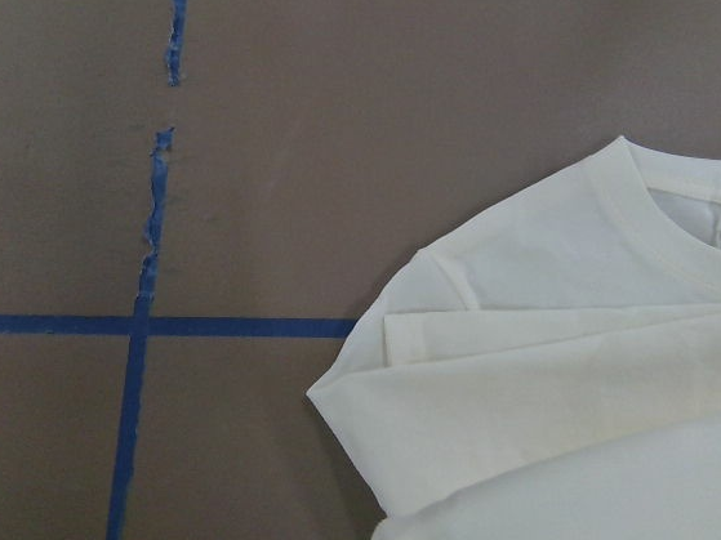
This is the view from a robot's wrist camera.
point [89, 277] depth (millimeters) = 329
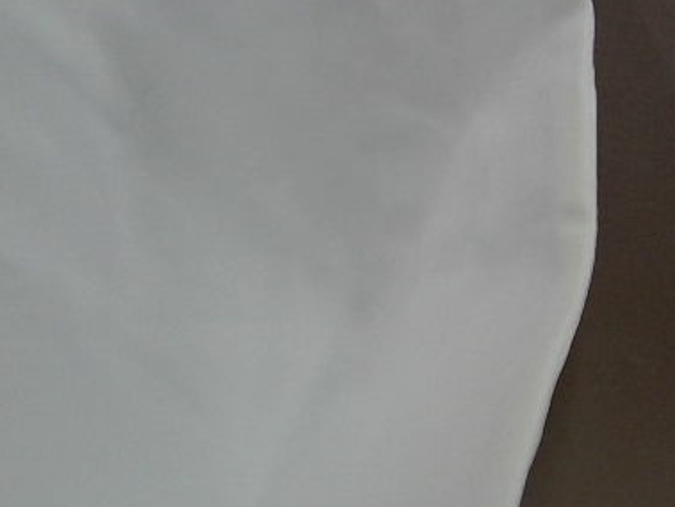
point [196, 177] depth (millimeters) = 251
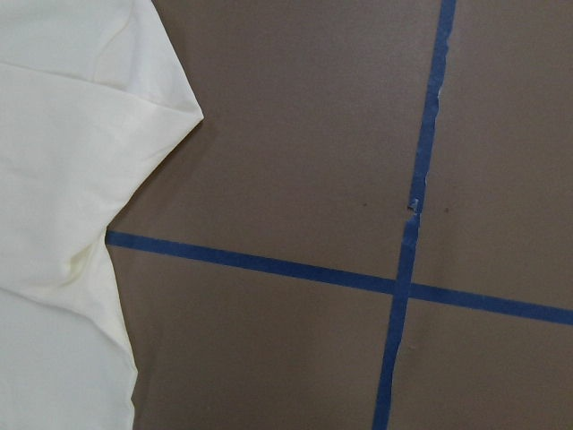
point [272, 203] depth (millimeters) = 287
